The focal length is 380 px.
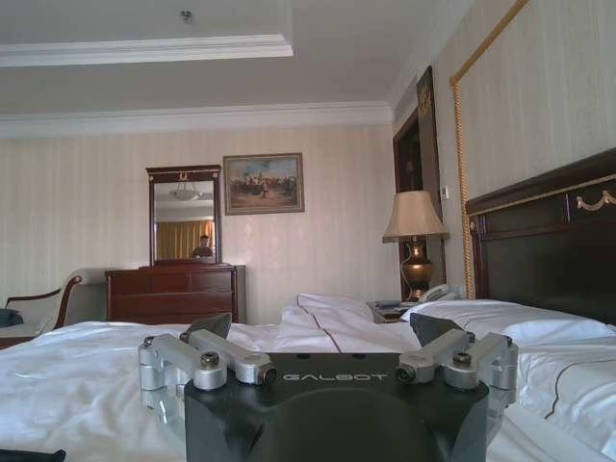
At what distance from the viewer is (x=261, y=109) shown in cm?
384.2

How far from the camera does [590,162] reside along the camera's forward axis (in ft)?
3.85

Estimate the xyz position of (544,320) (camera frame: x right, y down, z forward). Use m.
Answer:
(0.740, 0.271, 1.150)

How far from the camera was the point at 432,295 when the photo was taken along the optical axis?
84.69 inches

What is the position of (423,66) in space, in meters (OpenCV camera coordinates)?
(0.903, -1.257, 2.836)

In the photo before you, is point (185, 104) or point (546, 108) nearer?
point (546, 108)

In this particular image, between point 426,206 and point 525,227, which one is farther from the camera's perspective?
point 426,206

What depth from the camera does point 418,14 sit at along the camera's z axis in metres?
2.51

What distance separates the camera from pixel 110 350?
1236 mm

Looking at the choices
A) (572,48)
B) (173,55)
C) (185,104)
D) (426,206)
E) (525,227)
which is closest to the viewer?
(572,48)

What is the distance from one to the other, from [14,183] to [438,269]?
4.09 metres

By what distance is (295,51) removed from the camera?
2.87 m

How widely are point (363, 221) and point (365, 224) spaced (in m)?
0.04

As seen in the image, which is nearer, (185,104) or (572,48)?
(572,48)

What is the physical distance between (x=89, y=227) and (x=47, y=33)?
5.804 feet

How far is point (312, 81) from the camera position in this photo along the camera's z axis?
336.0 centimetres

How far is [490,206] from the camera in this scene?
1.80 metres

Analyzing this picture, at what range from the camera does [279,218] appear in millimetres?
3773

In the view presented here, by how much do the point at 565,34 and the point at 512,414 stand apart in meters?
1.34

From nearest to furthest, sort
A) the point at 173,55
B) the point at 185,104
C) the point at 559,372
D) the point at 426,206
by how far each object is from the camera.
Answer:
the point at 559,372 < the point at 426,206 < the point at 173,55 < the point at 185,104

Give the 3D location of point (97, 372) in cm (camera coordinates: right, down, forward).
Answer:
(-55.2, 37.6, 100.3)

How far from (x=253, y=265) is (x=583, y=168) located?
293.9 cm

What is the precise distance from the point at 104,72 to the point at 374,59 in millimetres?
2183
